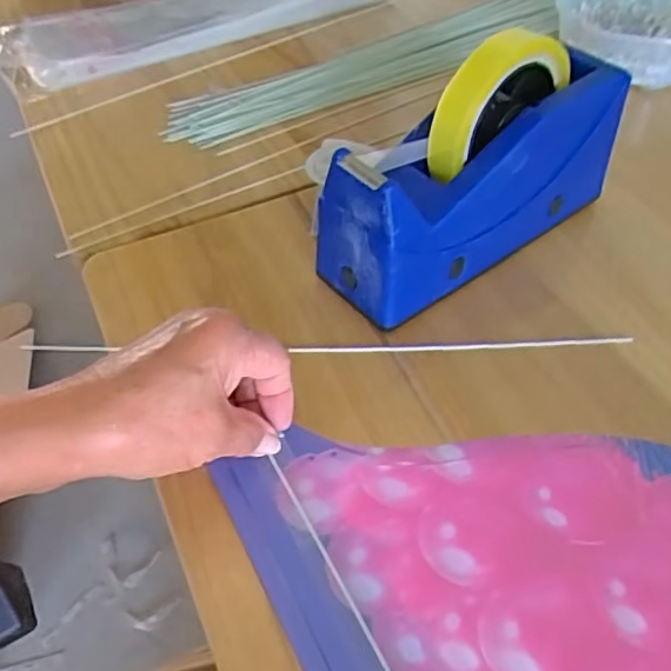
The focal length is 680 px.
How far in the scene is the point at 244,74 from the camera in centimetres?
65.0

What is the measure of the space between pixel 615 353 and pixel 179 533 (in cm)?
26.1

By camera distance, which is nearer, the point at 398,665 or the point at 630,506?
the point at 398,665

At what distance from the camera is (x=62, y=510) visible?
892mm

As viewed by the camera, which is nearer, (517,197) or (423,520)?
(423,520)

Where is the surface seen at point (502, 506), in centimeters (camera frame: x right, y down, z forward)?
(8.2, 8.4, 33.5)

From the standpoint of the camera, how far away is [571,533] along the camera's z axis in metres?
0.33

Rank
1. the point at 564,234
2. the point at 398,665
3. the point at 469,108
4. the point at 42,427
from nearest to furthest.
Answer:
the point at 42,427, the point at 398,665, the point at 469,108, the point at 564,234

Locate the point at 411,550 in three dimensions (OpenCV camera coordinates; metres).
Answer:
(0.036, 0.101, 0.322)

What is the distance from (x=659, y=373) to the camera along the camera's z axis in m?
0.39

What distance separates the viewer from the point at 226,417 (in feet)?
0.99

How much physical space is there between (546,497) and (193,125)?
1.303 ft

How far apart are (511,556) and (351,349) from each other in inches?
5.78

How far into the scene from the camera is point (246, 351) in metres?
0.30

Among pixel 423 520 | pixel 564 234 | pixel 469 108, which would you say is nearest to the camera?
pixel 423 520

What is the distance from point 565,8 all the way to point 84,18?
460mm

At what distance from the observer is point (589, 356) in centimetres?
39.4

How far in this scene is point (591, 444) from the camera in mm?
356

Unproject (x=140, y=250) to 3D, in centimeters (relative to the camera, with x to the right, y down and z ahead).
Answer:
(-13.4, -5.9, 47.0)

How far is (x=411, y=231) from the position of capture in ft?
1.20

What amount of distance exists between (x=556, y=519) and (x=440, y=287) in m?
0.15

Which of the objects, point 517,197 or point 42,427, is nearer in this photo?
point 42,427

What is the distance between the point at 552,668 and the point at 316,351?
0.20 meters
